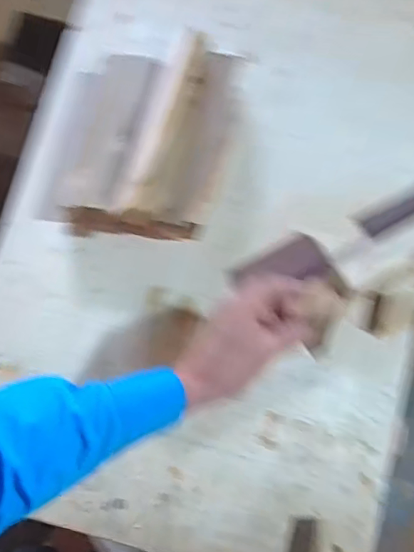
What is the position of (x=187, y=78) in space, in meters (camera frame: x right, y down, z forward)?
(-0.031, -0.223, 0.689)

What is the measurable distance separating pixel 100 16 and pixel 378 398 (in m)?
0.60

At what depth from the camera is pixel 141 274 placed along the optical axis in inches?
26.31

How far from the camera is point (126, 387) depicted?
0.47 meters

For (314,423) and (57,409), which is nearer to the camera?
(57,409)

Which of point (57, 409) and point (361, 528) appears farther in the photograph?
point (361, 528)

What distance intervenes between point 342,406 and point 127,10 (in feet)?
1.91

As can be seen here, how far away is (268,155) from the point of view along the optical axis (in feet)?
2.49

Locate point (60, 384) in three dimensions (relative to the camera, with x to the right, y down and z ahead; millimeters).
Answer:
(-132, 98, 461)

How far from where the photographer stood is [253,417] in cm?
62.3

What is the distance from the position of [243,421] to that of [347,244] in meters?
0.24

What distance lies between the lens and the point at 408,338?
68.3cm

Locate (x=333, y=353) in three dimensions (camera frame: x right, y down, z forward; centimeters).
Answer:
(14.1, 9.7, 66.4)

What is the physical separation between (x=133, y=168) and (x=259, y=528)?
0.43m

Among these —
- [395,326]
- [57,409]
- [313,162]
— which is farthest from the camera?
[313,162]

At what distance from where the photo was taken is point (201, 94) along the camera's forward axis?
0.70 meters

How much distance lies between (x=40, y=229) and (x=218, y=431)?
12.63 inches

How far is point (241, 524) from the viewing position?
23.05 inches

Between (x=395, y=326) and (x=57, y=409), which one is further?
(x=395, y=326)

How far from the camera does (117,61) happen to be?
725 mm

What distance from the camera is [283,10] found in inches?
31.09

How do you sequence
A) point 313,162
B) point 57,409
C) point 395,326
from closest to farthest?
point 57,409 → point 395,326 → point 313,162

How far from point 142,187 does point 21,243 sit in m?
0.16
